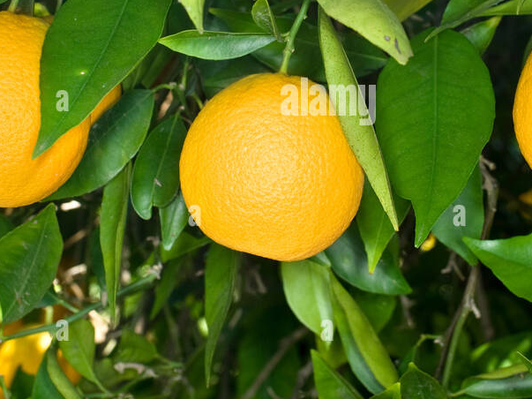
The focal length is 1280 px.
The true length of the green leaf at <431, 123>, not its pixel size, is 0.078 m.
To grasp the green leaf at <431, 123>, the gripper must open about 0.041 m.
